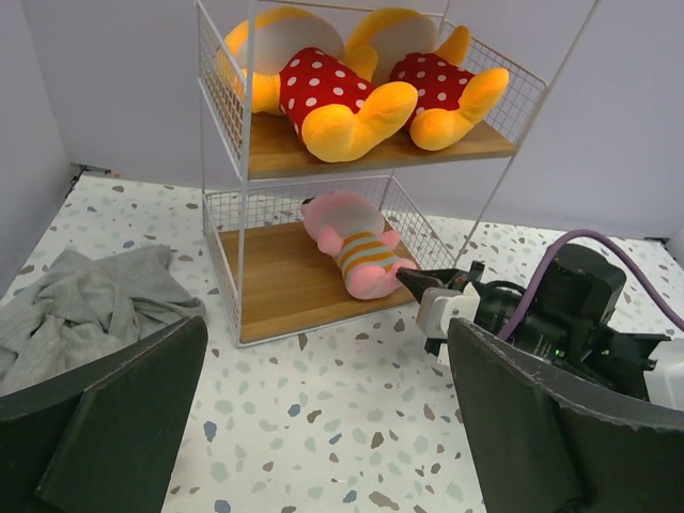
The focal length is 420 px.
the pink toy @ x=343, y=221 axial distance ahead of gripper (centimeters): 33.1
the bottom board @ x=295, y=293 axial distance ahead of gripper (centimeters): 25.6
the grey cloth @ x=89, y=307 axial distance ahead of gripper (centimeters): 16.7
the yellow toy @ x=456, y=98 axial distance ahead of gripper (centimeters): 27.9
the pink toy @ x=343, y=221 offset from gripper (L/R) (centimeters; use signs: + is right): +0.4
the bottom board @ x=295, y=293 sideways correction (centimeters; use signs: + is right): -6.1
